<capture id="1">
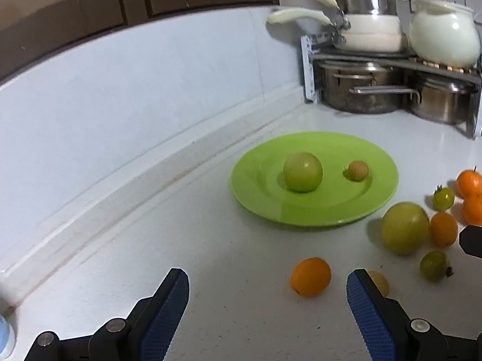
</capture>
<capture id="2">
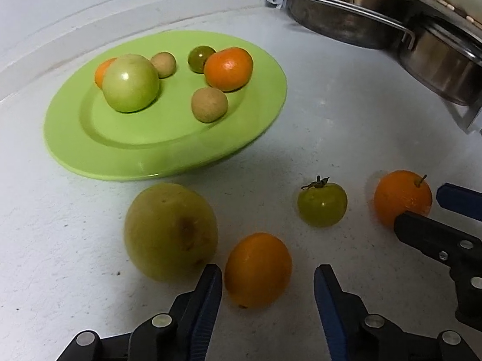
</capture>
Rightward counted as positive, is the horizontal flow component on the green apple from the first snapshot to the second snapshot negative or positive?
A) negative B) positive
A)
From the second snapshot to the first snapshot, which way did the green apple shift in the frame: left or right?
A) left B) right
B)
